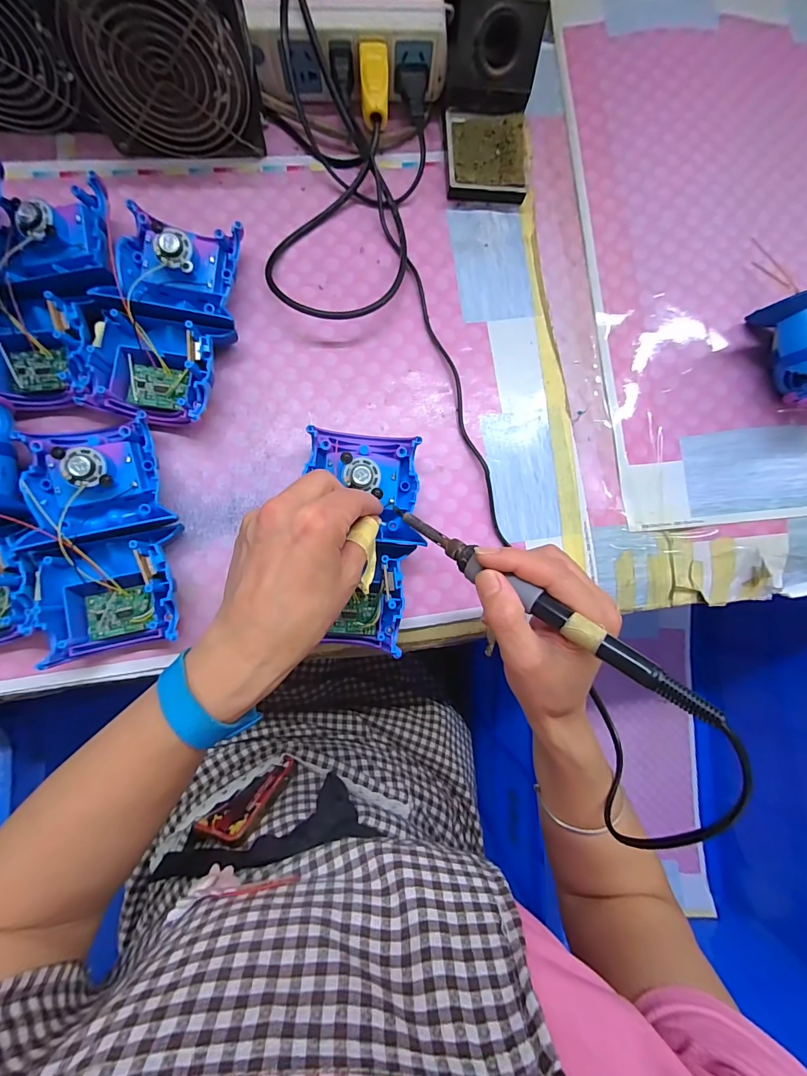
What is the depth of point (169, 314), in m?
0.295
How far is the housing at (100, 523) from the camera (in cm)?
29.0
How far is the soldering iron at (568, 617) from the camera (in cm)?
24.1
